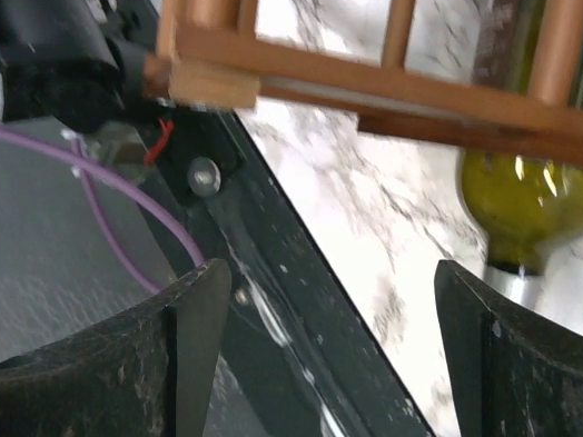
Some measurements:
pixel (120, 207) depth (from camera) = 44.9 cm.
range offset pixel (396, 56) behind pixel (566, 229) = 3.0 cm.
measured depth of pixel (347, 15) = 33.3 cm.
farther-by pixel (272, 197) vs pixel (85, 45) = 8.3 cm.
